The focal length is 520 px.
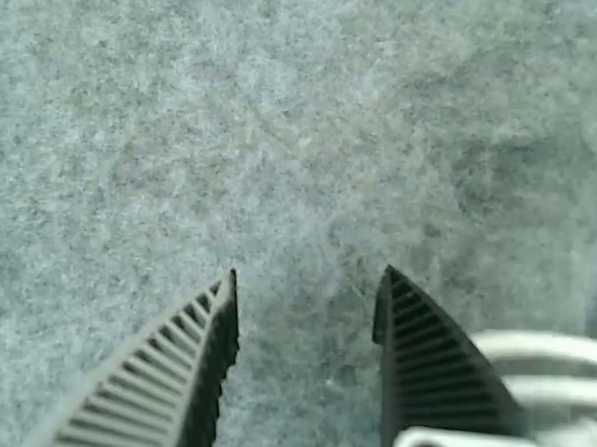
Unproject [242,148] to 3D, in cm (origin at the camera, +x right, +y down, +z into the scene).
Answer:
(-1.7, -2.2, 15.5)

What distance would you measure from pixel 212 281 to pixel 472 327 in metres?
0.071

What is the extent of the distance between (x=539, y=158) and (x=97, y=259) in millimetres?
130

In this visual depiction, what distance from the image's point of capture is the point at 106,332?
0.473ft

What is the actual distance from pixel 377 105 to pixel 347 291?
56 mm

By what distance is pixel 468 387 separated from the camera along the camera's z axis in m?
0.091

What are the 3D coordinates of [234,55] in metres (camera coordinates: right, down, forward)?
(-0.020, -0.052, 0.163)

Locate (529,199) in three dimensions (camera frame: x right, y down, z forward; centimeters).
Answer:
(6.5, -0.7, 15.0)

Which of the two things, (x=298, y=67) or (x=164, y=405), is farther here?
(x=298, y=67)

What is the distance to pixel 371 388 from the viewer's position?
13.9 centimetres

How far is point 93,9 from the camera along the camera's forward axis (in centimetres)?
16.9

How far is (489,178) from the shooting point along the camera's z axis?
0.152m

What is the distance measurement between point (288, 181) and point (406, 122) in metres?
0.039

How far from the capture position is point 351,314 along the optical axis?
14.4 centimetres

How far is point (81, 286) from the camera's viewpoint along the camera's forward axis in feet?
0.484

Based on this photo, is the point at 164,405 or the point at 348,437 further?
the point at 348,437

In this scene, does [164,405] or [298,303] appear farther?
[298,303]

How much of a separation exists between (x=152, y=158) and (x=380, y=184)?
6.8 cm

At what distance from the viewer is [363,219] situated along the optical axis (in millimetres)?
150

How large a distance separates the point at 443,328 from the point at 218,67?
0.341ft

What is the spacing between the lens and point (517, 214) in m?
0.149
